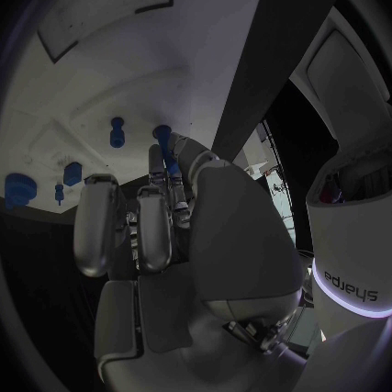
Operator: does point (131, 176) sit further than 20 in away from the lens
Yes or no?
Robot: no
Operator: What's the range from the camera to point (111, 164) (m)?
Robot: 0.149 m
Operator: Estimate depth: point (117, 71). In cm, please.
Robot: 6.0 cm
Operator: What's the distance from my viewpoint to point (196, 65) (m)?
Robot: 0.081 m
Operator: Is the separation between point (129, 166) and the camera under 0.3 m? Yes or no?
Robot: yes
